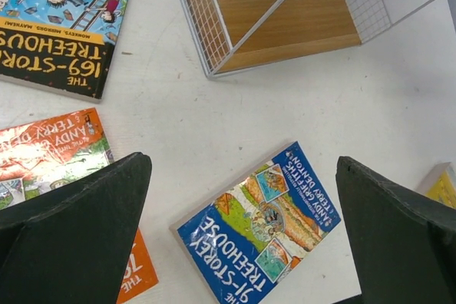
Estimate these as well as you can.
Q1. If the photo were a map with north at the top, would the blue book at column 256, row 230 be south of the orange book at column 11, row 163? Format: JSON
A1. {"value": "yes"}

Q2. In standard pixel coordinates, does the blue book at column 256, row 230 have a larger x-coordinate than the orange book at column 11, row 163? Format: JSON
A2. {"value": "yes"}

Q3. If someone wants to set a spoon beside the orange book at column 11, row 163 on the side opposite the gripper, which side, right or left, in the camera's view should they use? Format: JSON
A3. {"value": "left"}

